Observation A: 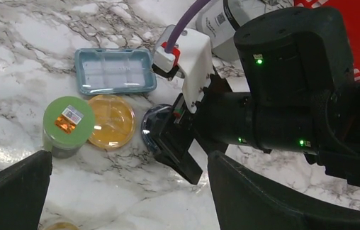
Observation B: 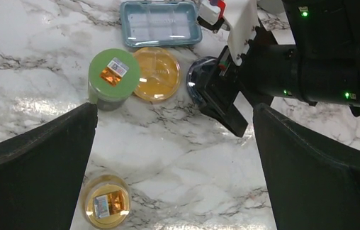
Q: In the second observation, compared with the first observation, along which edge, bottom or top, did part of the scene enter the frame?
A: Bottom
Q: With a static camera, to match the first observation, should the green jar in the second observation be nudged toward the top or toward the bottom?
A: Toward the bottom
